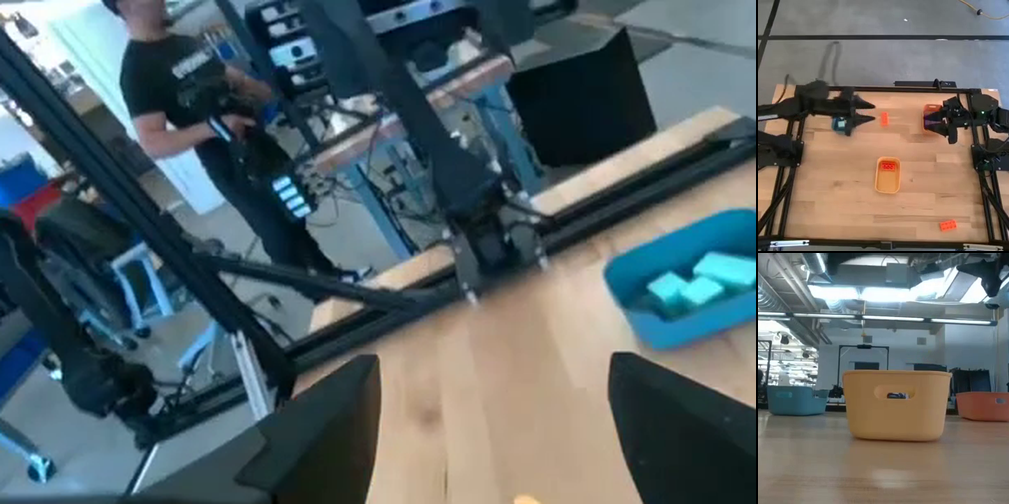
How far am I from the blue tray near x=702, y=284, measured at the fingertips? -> ~443 millimeters
